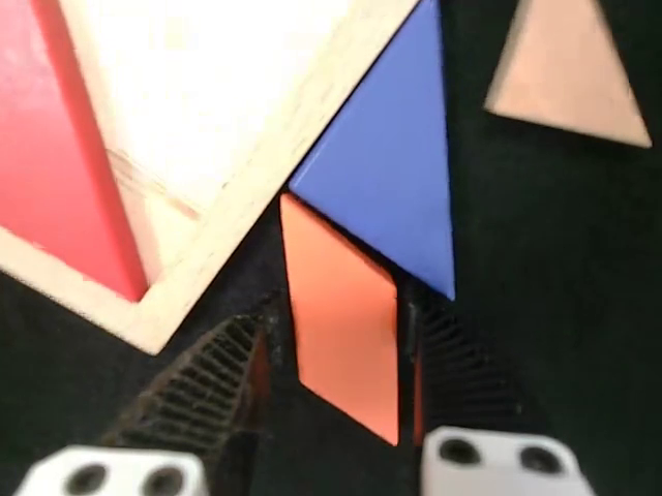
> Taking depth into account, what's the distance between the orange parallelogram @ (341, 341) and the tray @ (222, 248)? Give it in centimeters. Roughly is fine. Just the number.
4
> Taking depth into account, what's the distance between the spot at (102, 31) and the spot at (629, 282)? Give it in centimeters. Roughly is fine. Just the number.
14
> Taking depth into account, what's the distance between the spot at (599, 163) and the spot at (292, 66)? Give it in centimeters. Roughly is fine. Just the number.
7
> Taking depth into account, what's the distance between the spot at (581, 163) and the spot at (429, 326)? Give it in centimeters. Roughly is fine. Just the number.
5
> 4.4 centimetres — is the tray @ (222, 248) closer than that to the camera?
No
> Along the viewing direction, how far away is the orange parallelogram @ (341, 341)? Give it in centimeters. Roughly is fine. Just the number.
12
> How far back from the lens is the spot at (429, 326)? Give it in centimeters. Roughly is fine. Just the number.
11
